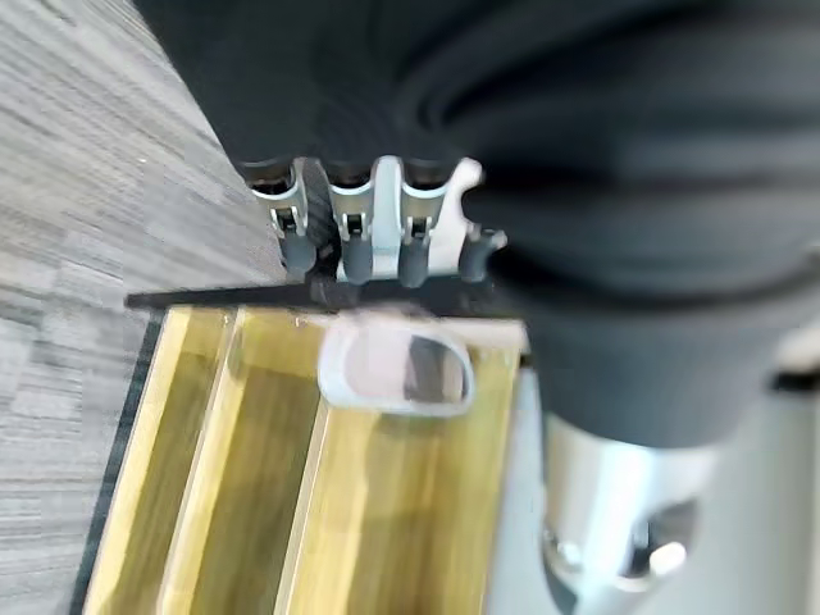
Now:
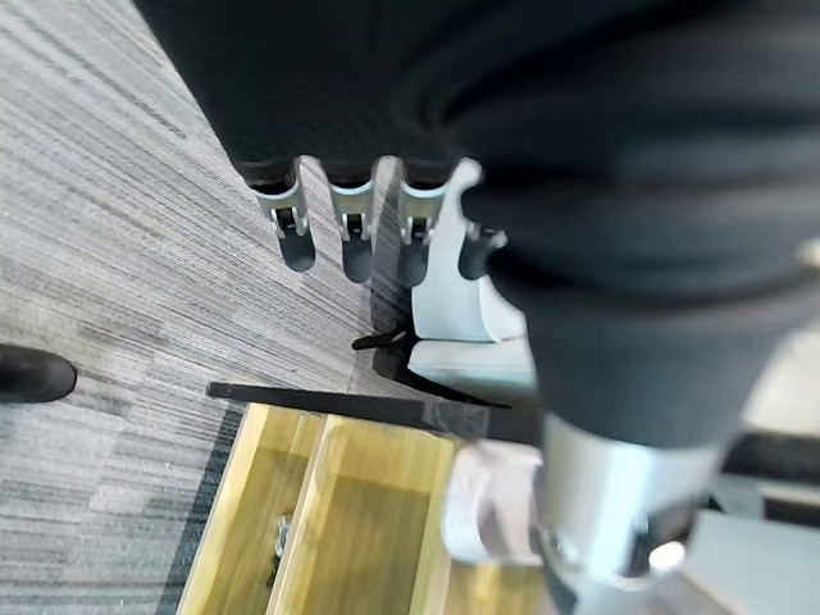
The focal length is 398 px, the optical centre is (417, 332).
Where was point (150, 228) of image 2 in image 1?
[41, 126]
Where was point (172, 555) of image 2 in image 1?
[106, 455]
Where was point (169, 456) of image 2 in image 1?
[91, 365]
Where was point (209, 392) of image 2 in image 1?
[127, 304]
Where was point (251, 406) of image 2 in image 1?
[170, 312]
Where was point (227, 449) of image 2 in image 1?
[151, 357]
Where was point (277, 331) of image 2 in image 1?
[198, 245]
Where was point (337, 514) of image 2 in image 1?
[255, 402]
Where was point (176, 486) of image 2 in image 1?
[102, 393]
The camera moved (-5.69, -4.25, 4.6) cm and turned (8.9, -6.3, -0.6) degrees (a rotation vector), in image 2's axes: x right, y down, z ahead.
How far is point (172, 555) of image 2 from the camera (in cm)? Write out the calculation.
Match in image 1: (106, 455)
Lens distortion: small
Without the rotation = (106, 455) rotated by (-8.9, 6.3, 0.6) degrees = (154, 511)
Shift in y = 511 - 555 = -44 px
Pixels from centre = 511 - 332 = 179 px
Depth = (focal length * move down - pixels from centre * move ahead) / shift = (398 * (-4.25) - 179 * 4.6) / (-44) = (-1691.5 - 823.4) / (-44) = -2514.9 / (-44) = 57.2 cm
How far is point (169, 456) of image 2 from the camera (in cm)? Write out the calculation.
Match in image 1: (91, 365)
Lens distortion: small
Without the rotation = (91, 365) rotated by (-8.9, 6.3, 0.6) degrees = (151, 420)
Shift in y = 420 - 456 = -36 px
Pixels from centre = 420 - 332 = 88 px
Depth = (focal length * move down - pixels from centre * move ahead) / shift = (398 * (-4.25) - 88 * 4.6) / (-36) = (-1691.5 - 404.8) / (-36) = -2096.3 / (-36) = 58.2 cm
